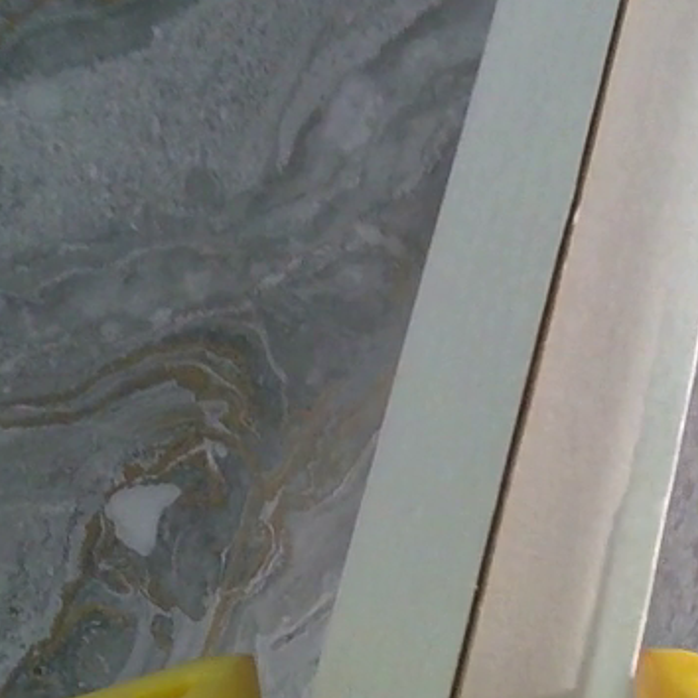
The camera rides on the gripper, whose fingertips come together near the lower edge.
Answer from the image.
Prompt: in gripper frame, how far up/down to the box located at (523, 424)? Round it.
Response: Up: 3 centimeters.

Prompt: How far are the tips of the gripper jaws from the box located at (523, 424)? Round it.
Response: 3 centimeters.

